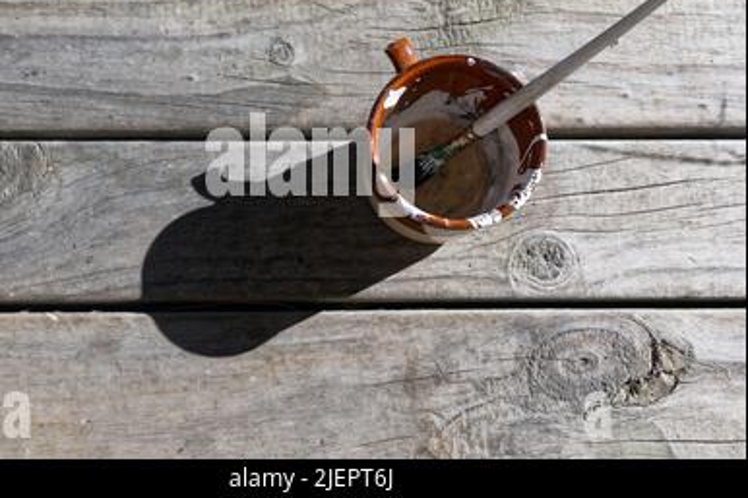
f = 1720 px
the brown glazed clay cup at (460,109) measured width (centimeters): 10.7
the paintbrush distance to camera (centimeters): 100.1
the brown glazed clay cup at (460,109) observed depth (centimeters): 107.1
